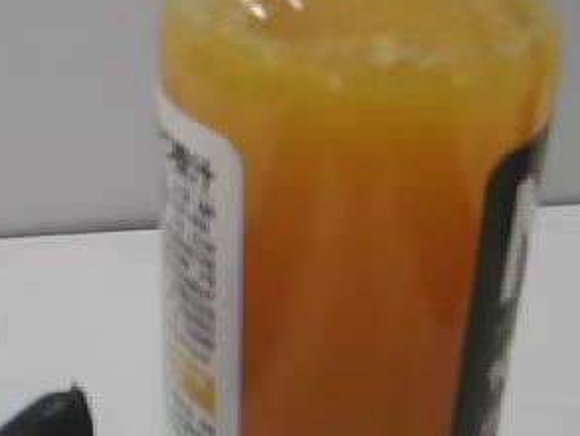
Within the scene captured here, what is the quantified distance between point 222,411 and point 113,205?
0.620 ft

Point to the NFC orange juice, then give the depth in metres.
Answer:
[353,353], 0.120 metres

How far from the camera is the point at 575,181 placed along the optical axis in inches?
13.33

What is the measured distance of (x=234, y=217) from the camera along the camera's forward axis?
4.52 inches

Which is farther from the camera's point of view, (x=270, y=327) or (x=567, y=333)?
(x=567, y=333)

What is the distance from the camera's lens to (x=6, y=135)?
0.294 meters

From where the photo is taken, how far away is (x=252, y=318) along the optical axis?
120mm

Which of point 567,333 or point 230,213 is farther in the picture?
point 567,333

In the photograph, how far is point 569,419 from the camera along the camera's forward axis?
242 mm

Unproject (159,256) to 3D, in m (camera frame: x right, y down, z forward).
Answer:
(-0.039, 0.012, 0.299)

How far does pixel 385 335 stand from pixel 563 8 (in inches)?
8.54

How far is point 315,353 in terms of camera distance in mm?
120

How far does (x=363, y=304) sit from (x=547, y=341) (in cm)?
16.7

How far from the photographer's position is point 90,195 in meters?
0.308

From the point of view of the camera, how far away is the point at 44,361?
0.833 feet

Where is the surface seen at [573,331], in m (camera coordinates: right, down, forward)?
(0.081, 0.032, 0.274)

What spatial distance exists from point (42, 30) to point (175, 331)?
17.2cm
